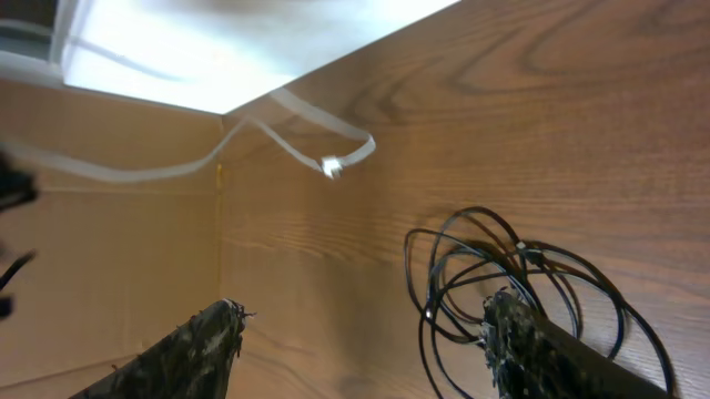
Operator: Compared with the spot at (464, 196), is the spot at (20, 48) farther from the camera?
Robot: yes
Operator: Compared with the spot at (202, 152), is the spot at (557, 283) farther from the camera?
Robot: no
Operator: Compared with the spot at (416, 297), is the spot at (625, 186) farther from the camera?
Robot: no
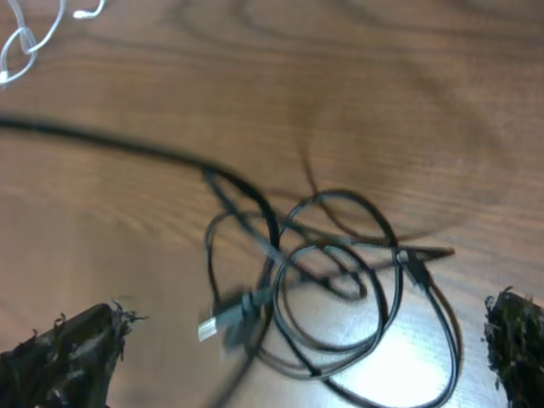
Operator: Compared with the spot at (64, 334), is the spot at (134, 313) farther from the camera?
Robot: yes
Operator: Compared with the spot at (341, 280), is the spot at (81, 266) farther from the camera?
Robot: yes
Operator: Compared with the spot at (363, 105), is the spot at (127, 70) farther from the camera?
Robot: yes
